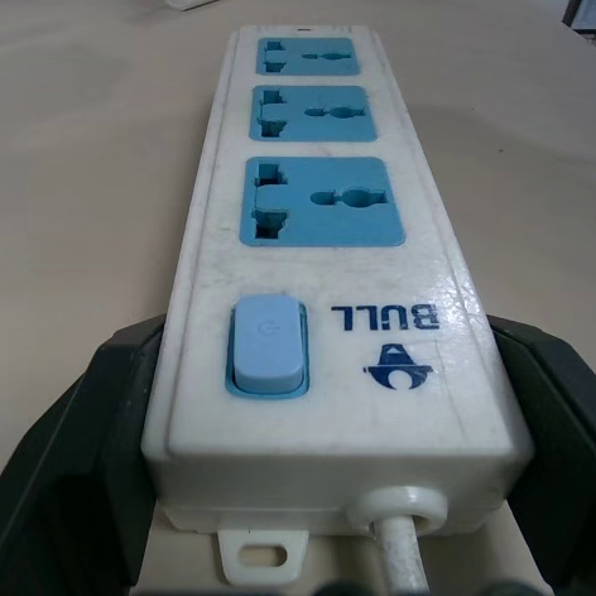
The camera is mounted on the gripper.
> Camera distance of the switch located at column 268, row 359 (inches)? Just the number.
2.9
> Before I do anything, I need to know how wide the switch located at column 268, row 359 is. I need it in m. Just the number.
0.011
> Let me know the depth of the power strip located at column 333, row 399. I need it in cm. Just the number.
7.4
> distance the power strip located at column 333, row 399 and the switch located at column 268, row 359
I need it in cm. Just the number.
1.1
